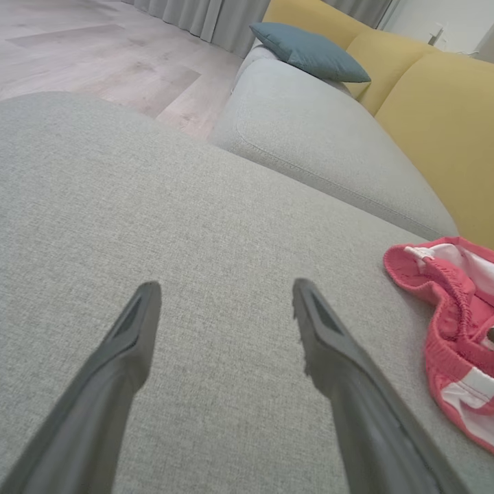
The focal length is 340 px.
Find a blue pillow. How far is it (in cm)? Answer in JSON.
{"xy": [310, 52], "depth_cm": 147.3}
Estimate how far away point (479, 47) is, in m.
1.47
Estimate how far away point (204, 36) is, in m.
3.19
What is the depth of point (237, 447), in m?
0.17
